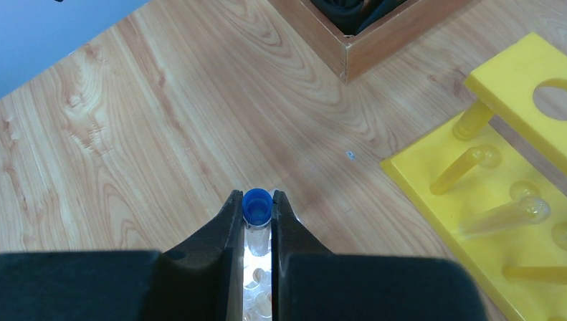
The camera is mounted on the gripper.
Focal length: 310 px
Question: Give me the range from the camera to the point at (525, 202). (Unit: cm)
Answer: The point at (525, 202) lies at roughly 13.6 centimetres from the camera.

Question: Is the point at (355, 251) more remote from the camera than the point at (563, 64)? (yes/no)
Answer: Yes.

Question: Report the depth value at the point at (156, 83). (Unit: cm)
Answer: The camera's distance to the point at (156, 83) comes out to 30.5 centimetres.

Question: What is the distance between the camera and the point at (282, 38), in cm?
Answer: The distance between the lens and the point at (282, 38) is 29.6 centimetres.

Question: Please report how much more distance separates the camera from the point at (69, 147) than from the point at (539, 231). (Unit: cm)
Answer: The camera's distance to the point at (69, 147) is greater than its distance to the point at (539, 231) by 10.1 centimetres.

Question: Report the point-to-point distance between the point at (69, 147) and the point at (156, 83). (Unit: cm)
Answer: In the real scene, the point at (69, 147) and the point at (156, 83) are separated by 10.8 centimetres, point to point.

